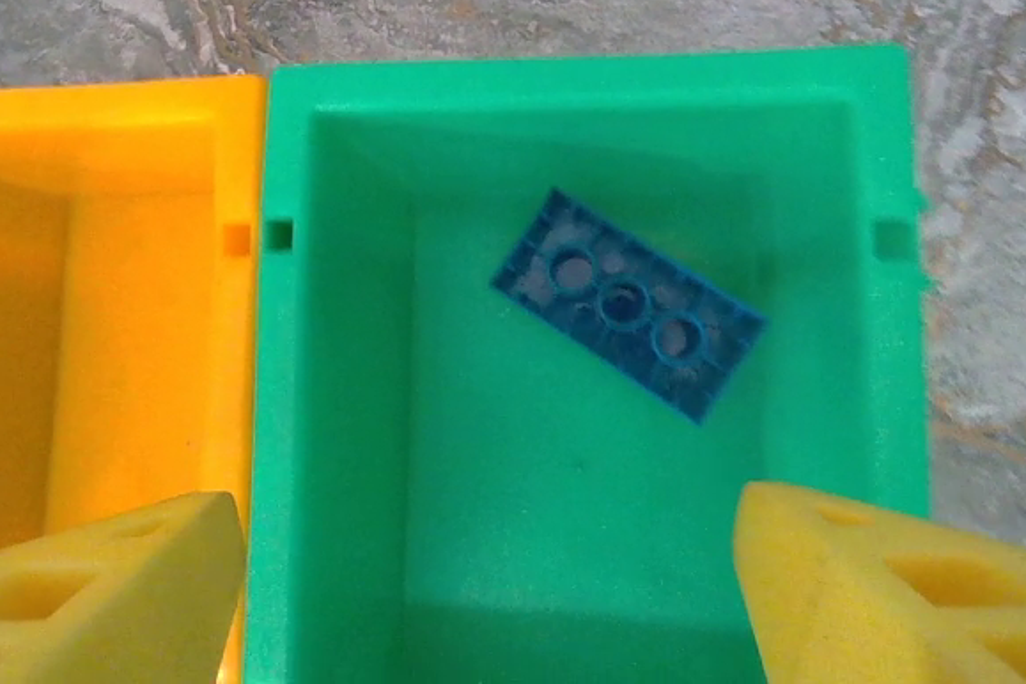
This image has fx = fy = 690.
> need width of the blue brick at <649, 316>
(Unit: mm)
Around 30 mm.
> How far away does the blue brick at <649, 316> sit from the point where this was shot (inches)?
Around 7 in.
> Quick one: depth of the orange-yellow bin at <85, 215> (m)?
Around 0.23 m.
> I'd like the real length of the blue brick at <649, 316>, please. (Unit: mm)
Around 61 mm.
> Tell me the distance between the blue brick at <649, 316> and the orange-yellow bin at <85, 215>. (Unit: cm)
Around 19 cm.
